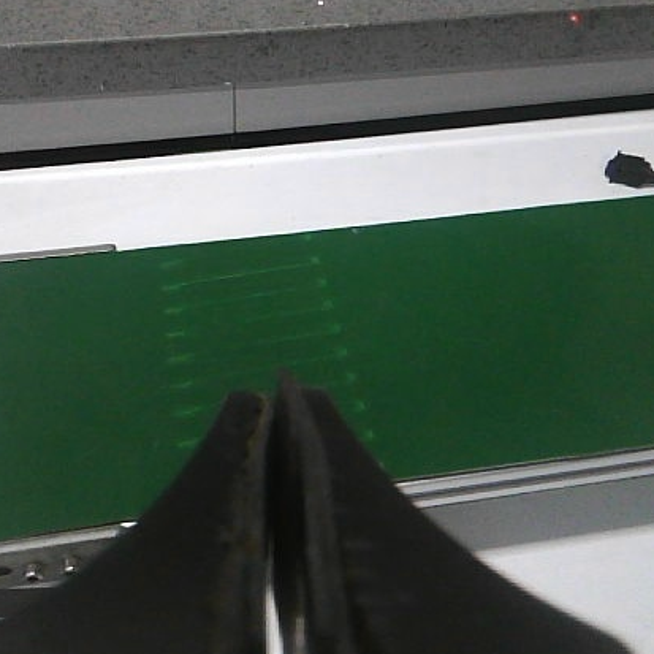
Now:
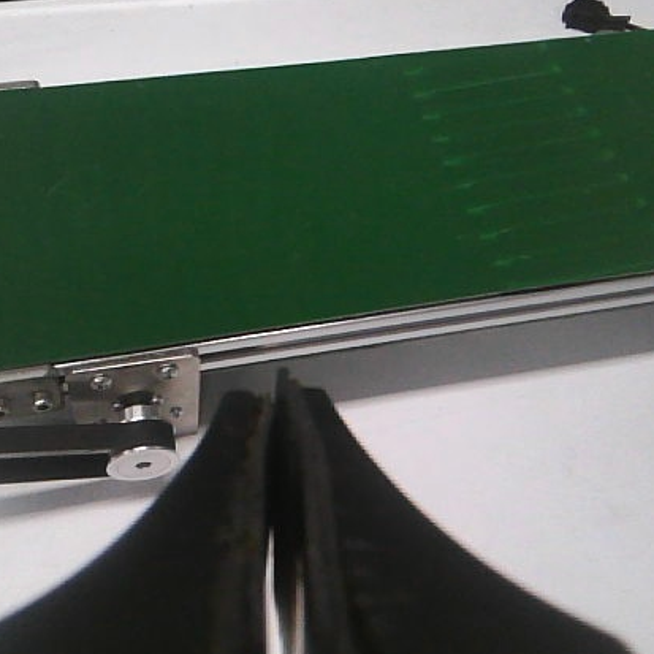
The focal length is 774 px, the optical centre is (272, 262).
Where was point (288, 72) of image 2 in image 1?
[345, 233]
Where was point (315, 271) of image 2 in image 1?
[376, 431]
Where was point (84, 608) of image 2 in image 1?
on the gripper
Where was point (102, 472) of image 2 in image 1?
hidden
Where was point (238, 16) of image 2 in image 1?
[294, 174]
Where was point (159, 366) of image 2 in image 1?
hidden
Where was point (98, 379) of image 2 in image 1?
hidden
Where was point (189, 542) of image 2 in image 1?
on the gripper
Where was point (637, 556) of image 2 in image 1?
out of view
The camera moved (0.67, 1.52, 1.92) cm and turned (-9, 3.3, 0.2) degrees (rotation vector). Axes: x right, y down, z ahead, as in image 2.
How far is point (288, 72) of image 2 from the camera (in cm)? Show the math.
In image 1: (345, 233)
Lens distortion: small
Corrected for the turn = (345, 233) rotated by (9, -3.3, -0.2) degrees = (301, 110)
Disparity in y = 110 - 72 = 38 px
Pixels from centre = 110 - 262 = -152 px
Depth = (focal length * move down - pixels from centre * move ahead) / disparity = (774 * 1.52 - (-152) * 1.92) / 38 = (1176.48 - (-291.84)) / 38 = 1468.32 / 38 = 38.6 cm
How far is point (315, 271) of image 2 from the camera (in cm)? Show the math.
In image 1: (376, 431)
Lens distortion: small
Corrected for the turn = (376, 431) rotated by (9, -3.3, -0.2) degrees = (329, 306)
Disparity in y = 306 - 271 = 35 px
Pixels from centre = 306 - 262 = 44 px
Depth = (focal length * move down - pixels from centre * move ahead) / disparity = (774 * 1.52 - 44 * 1.92) / 35 = (1176.48 - 84.48) / 35 = 1092 / 35 = 31.2 cm
